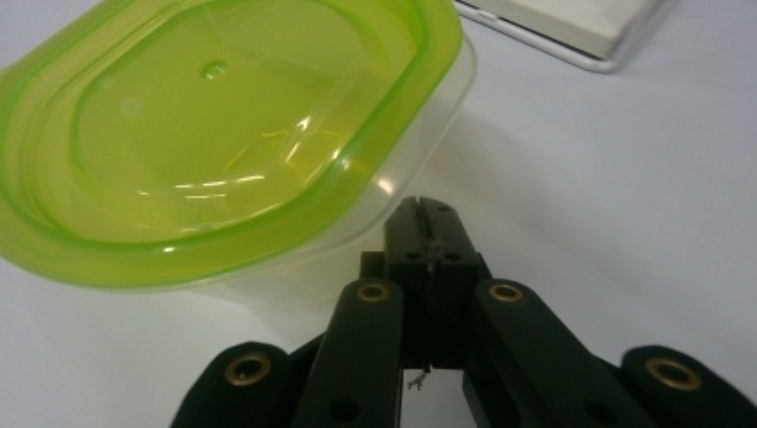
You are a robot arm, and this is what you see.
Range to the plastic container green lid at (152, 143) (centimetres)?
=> 15.9 cm
